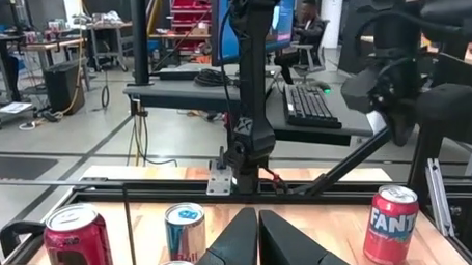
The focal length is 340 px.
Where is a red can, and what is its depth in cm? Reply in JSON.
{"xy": [393, 213], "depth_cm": 49.2}
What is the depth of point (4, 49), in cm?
363.1
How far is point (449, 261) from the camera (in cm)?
54.8
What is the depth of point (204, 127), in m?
3.619
